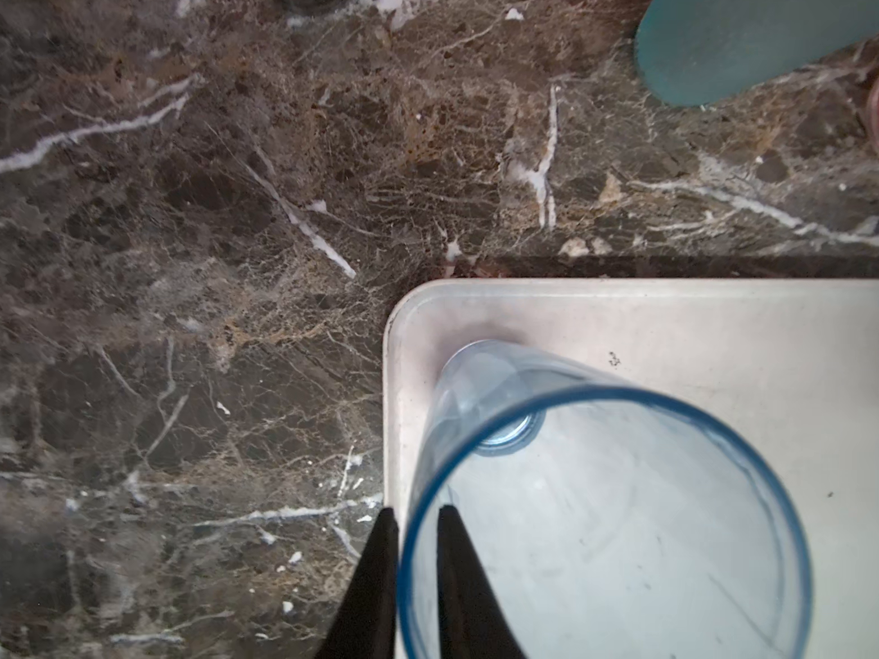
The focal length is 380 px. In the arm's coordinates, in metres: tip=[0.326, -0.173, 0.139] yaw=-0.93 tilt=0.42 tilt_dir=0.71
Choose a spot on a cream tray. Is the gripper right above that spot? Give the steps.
Cream tray: at (761, 334)
Where the gripper would land: (410, 529)
Gap right in the picture: about 0.189 m
Gap up in the picture: about 0.031 m
Picture right, in the arm's axes = (cos(yaw), sin(yaw)) = (cos(-0.93), sin(-0.93)) = (0.598, -0.802)
Picture up, in the arm's axes = (-sin(yaw), cos(yaw)) = (0.802, 0.598)
Move = gap right * picture right + gap up * picture up = 0.189 * (0.598, -0.802) + 0.031 * (0.802, 0.598) = (0.138, -0.133) m
Goal = tip + move = (0.326, -0.173) + (0.138, -0.133) = (0.464, -0.306) m
Length of the move = sqrt(0.138^2 + (-0.133)^2) = 0.192 m
Lined up (within 0.02 m)? 0.192 >= 0.02, so no
